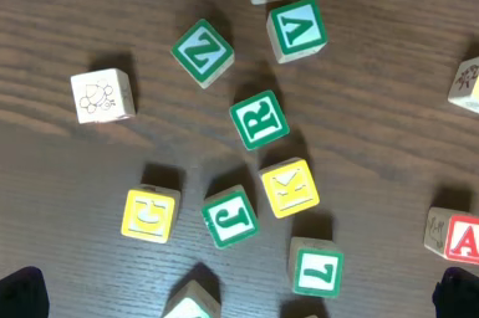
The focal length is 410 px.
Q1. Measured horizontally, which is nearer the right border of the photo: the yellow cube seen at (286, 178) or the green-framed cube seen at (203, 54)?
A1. The yellow cube

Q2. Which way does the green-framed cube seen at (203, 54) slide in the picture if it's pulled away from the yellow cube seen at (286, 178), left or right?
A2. Left

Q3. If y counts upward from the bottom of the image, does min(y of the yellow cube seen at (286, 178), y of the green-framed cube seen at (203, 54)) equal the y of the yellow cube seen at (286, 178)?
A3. Yes

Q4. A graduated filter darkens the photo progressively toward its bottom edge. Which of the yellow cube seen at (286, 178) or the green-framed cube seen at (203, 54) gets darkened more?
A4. The yellow cube

